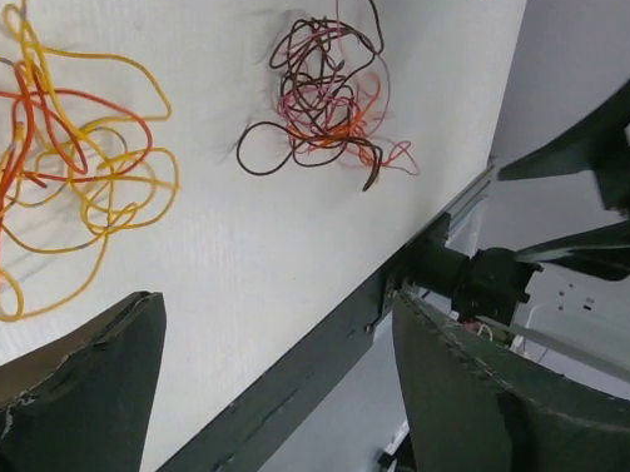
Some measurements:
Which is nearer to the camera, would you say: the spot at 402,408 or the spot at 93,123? the spot at 93,123
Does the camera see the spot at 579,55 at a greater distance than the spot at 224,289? yes
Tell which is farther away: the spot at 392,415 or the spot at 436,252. the spot at 392,415
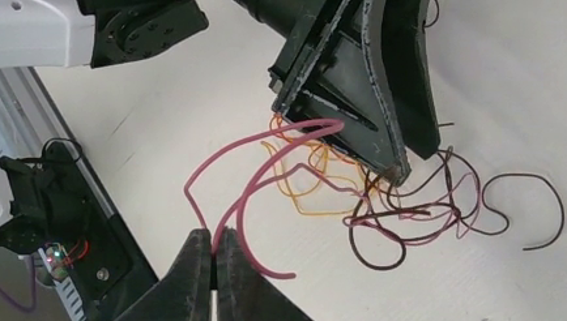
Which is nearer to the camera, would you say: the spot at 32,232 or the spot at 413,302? the spot at 413,302
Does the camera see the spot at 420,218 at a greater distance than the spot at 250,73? no
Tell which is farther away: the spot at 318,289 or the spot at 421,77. the spot at 318,289
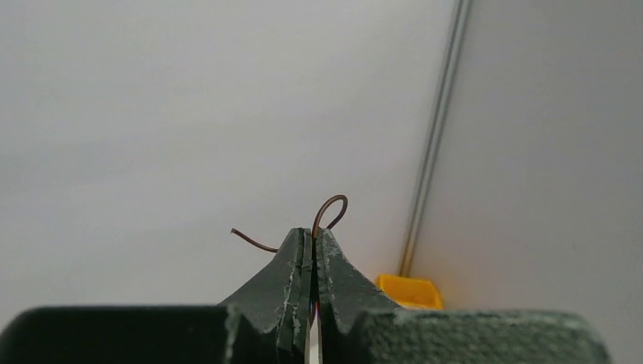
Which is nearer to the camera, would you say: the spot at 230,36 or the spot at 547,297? the spot at 230,36
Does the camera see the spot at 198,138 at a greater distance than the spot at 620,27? no
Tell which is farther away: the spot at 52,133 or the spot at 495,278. the spot at 495,278
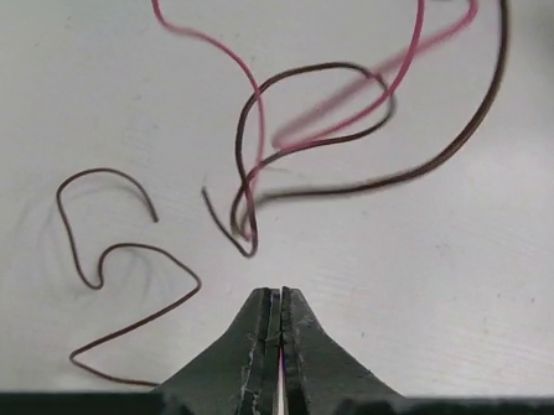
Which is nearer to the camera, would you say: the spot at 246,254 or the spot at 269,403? the spot at 269,403
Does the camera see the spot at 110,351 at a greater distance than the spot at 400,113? no
